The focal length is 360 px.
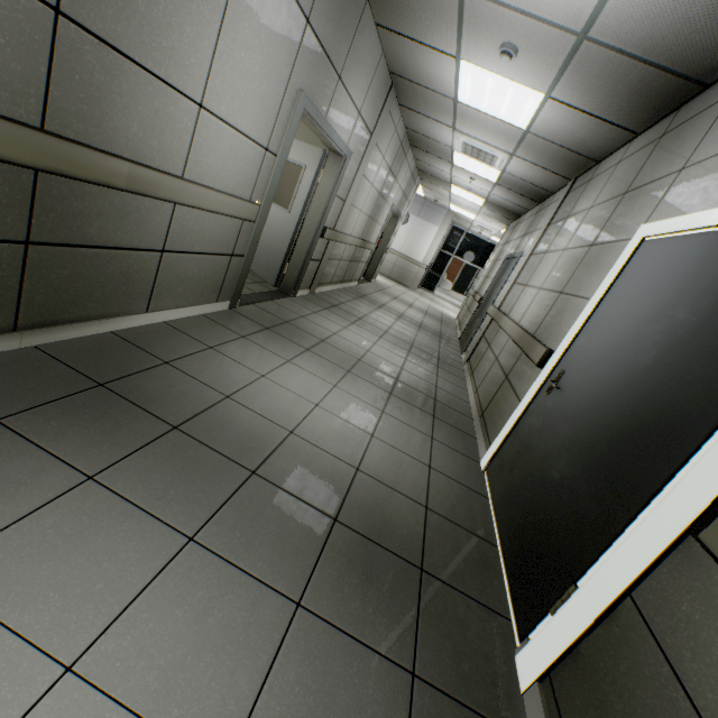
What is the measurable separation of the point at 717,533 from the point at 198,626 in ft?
5.35

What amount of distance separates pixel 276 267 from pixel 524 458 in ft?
14.2

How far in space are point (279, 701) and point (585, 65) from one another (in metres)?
4.53

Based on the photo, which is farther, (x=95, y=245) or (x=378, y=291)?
(x=378, y=291)

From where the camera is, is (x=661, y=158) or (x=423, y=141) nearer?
(x=661, y=158)

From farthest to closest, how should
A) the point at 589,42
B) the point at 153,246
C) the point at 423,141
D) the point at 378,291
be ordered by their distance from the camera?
the point at 378,291 > the point at 423,141 > the point at 589,42 > the point at 153,246

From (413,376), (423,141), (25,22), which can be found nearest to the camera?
(25,22)

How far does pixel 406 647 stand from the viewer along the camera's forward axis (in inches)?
56.5

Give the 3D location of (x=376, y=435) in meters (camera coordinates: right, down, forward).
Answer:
(0.14, 0.61, 2.84)

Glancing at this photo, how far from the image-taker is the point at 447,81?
170 inches

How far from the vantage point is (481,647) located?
1578 millimetres

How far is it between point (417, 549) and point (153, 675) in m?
1.29

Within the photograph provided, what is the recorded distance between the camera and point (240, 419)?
2.29 metres

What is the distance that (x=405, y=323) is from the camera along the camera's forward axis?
301 inches

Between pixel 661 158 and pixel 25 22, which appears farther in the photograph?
pixel 661 158

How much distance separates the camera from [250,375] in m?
2.84

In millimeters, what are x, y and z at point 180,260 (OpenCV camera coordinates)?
(-1433, -786, 2875)

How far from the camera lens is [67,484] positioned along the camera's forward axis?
56.4 inches

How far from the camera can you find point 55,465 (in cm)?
148

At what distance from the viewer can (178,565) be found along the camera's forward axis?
134cm

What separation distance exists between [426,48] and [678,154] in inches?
108

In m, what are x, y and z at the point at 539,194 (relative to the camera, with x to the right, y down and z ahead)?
(3.43, -3.13, 6.83)

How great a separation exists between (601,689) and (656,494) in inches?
27.0
